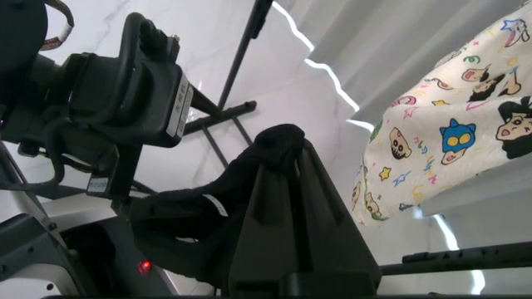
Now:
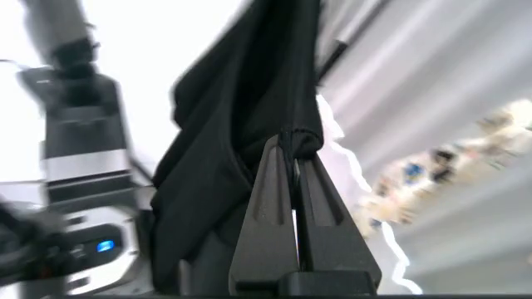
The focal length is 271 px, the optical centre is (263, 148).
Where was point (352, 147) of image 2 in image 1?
[327, 60]
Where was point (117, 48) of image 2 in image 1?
out of view
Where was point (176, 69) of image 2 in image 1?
[88, 15]
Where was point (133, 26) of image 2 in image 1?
out of view
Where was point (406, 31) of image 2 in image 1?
out of view
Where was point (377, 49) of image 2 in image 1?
out of view
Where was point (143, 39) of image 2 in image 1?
out of view
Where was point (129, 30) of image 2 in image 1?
out of view
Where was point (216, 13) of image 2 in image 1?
out of view
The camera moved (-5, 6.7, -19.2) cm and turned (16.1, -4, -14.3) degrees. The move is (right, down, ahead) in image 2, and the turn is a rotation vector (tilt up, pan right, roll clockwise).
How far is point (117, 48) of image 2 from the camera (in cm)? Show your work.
Same point in image 1: out of view, so can't triangulate
Depth by eye ≈ 140.6 cm
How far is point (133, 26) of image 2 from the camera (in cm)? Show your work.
Same point in image 1: out of view, so can't triangulate
Depth by eye ≈ 154.7 cm
